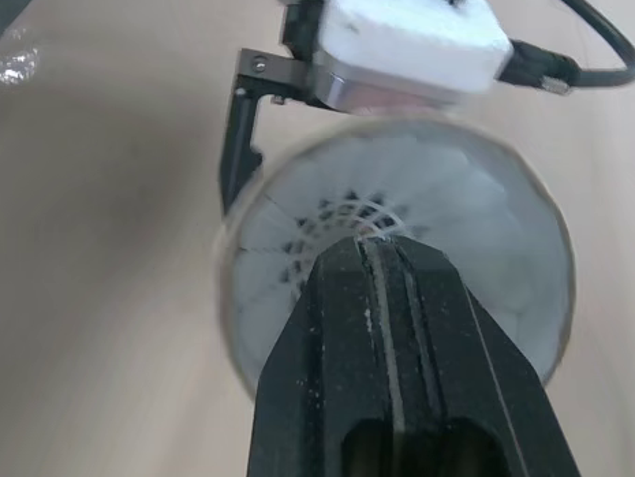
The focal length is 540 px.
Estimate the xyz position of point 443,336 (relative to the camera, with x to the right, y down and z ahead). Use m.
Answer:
(0.015, 0.012, 0.064)

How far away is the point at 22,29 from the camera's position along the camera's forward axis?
0.947ft

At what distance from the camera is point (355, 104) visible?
150 mm

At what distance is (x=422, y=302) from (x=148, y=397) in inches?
6.90

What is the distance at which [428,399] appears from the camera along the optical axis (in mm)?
60

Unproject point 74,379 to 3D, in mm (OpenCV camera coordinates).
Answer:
(-93, 53, 210)

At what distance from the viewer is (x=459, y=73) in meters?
0.139

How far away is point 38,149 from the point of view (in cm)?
25.4

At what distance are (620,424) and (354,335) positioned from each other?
274mm

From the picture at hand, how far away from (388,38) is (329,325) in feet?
0.297

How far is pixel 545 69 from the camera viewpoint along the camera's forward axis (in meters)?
0.157

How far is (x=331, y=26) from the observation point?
132 mm

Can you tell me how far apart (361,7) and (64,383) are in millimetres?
173

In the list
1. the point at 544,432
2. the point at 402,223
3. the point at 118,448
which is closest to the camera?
the point at 544,432

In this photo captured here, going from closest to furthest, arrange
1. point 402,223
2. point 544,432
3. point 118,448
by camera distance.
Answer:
point 544,432
point 402,223
point 118,448

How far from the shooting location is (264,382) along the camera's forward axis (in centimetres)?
6.4

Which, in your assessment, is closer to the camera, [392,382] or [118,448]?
[392,382]

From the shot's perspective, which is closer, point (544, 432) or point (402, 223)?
point (544, 432)

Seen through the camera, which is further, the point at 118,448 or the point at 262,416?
the point at 118,448

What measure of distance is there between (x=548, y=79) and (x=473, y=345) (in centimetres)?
12.5

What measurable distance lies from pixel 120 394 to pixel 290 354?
6.65 inches

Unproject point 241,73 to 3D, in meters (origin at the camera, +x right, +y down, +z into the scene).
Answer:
(-0.025, -0.055, 0.176)

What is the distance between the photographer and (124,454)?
0.667ft
